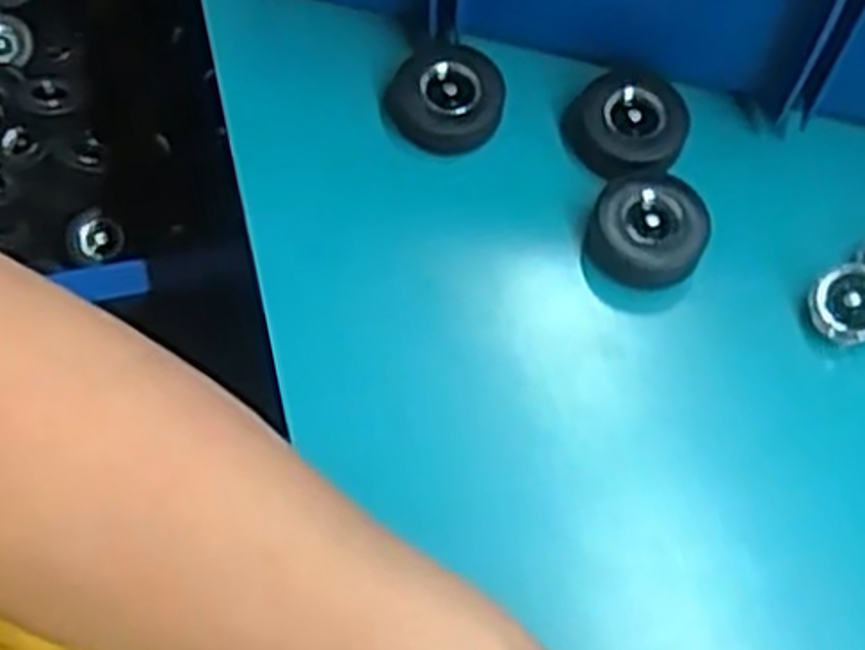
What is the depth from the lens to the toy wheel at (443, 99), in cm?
41.4
